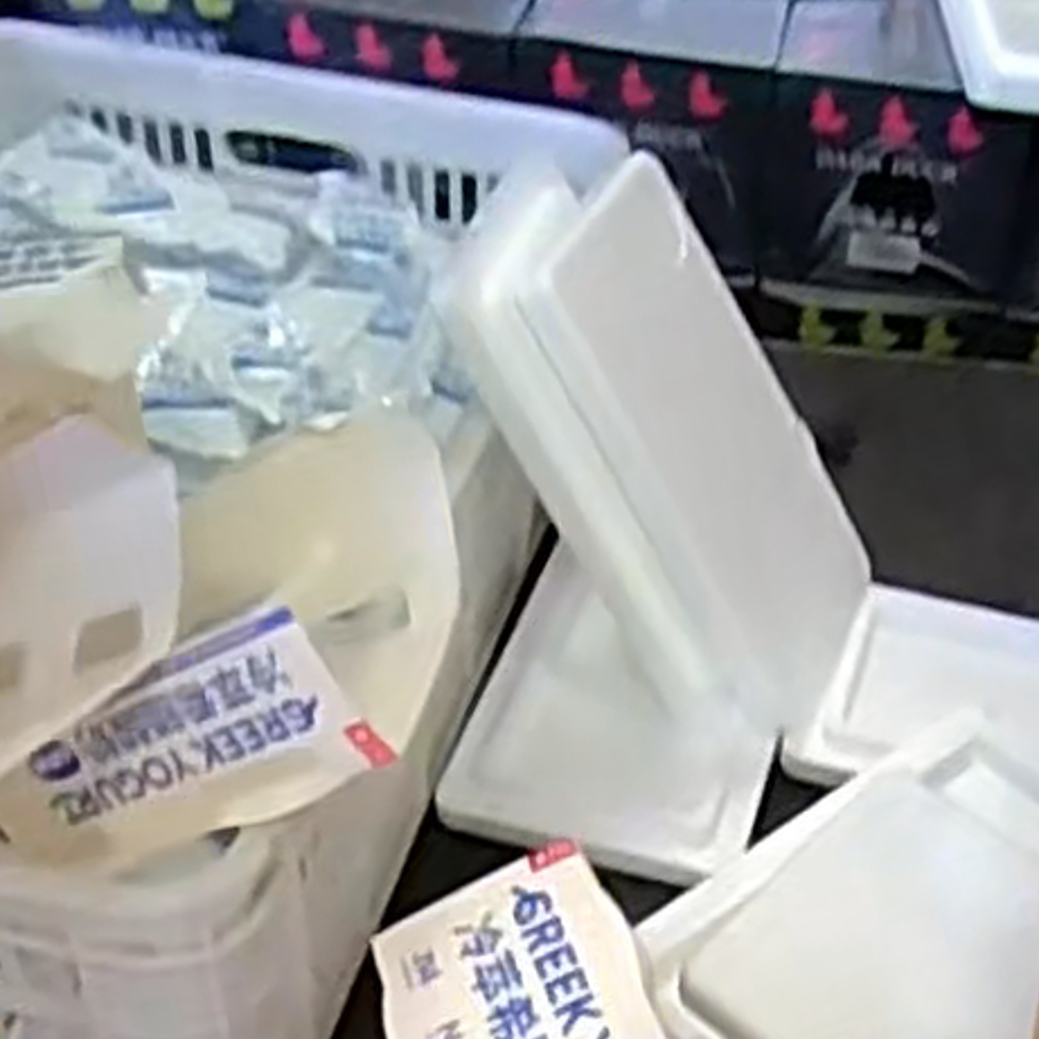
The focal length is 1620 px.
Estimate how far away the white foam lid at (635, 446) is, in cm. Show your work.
Edges: (503, 178), (807, 729)
Actual size ~ 29.9 cm
Apparent size = sqrt((807 - 503)**2 + (729 - 178)**2) = 629 px
Depth = focal length * actual size / apparent size = 1620 * 29.9 / 629 = 77.0 cm
